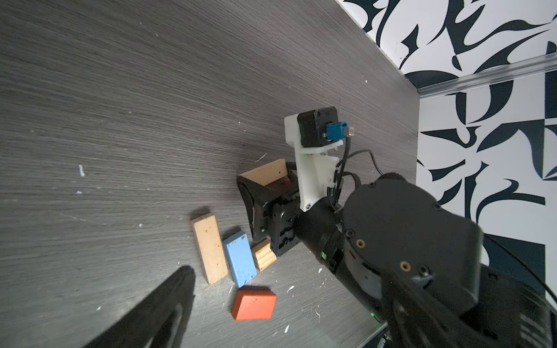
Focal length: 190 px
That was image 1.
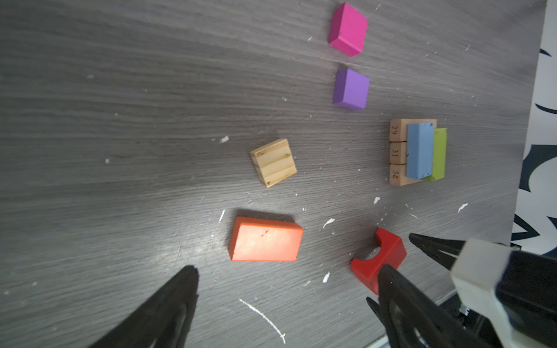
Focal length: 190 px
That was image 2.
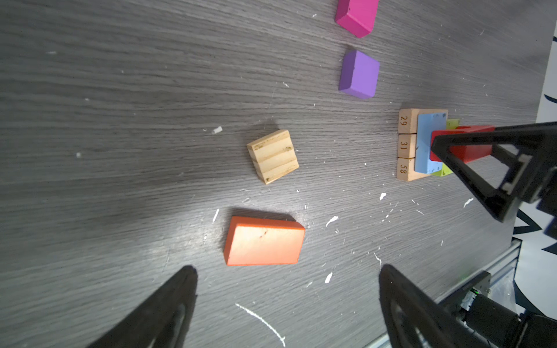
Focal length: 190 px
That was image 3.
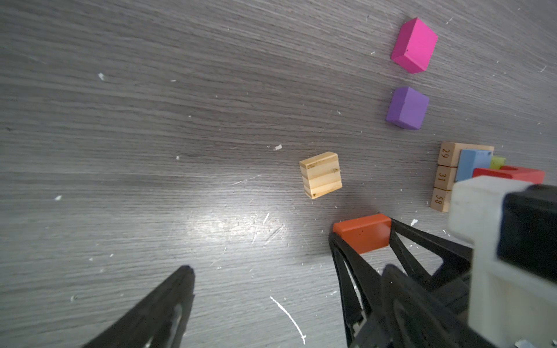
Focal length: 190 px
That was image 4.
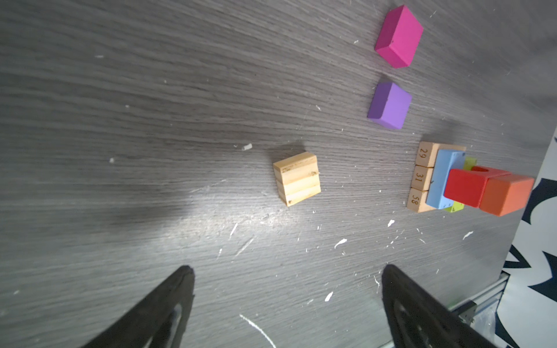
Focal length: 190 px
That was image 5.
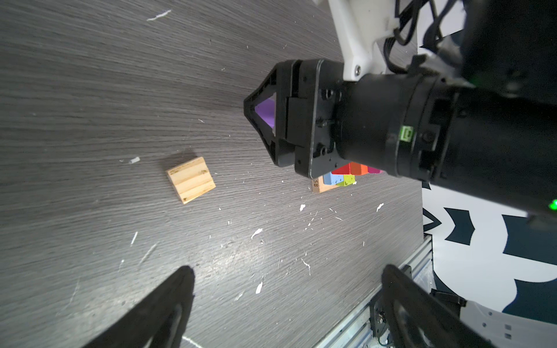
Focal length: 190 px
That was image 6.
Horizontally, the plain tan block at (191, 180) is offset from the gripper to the left.
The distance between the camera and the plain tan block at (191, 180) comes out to 17 cm.
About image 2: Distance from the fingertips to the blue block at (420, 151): 21 cm.
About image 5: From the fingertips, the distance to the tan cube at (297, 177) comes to 6 cm.
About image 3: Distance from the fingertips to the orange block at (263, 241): 6 cm.
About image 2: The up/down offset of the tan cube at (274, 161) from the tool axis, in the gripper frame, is 2 cm up.
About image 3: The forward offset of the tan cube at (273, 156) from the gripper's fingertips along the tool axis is 7 cm.
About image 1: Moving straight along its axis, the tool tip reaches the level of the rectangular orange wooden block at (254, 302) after 10 cm.
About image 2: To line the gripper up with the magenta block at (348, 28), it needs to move 6 cm right.
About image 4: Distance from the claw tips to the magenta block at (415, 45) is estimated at 20 cm.
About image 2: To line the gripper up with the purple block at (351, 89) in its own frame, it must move 7 cm up.
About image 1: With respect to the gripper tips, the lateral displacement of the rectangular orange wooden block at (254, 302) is 4 cm left.
